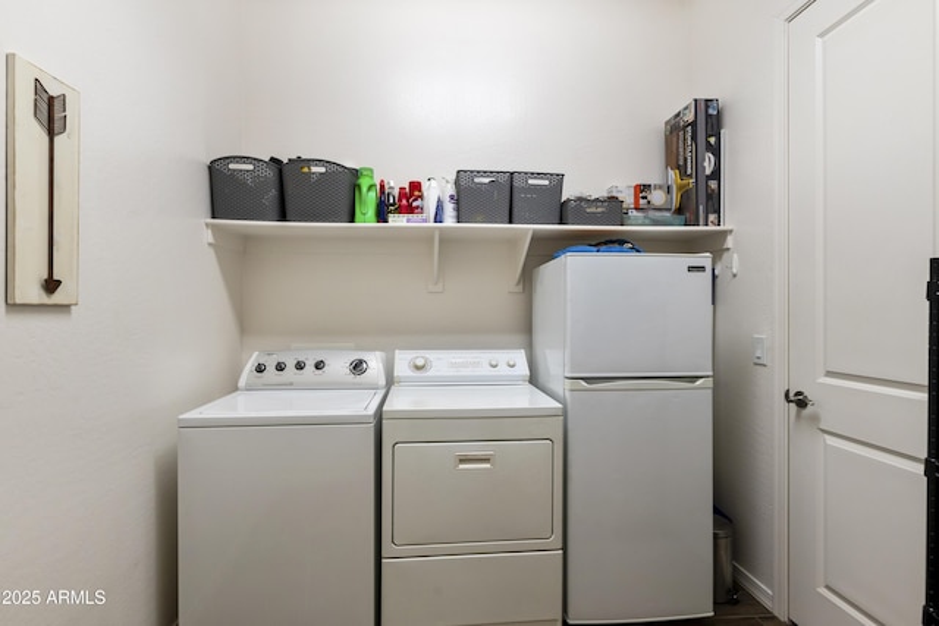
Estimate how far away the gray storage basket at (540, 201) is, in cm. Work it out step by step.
Opposite edges: (511, 196), (562, 196)
Physical size ~ 23.8 cm
Size in pixels = 562 - 511 = 51 px
Focal length ~ 420 px
Depth = focal length * physical size / size in pixels = 420 * 23.8 / 51 = 196.0 cm
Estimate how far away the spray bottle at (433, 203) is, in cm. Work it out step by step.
Opposite edges: (432, 177), (433, 223)
Physical size ~ 21.4 cm
Size in pixels = sqrt((433 - 432)**2 + (223 - 177)**2) = 46 px
Depth = focal length * physical size / size in pixels = 420 * 21.4 / 46 = 195.4 cm
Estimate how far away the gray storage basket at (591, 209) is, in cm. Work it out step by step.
Opposite edges: (560, 211), (623, 211)
Physical size ~ 29.3 cm
Size in pixels = 623 - 560 = 63 px
Depth = focal length * physical size / size in pixels = 420 * 29.3 / 63 = 195.3 cm
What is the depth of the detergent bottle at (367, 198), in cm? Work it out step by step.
Opposite edges: (367, 167), (365, 223)
Physical size ~ 25.6 cm
Size in pixels = sqrt((367 - 365)**2 + (223 - 167)**2) = 56 px
Depth = focal length * physical size / size in pixels = 420 * 25.6 / 56 = 192.0 cm
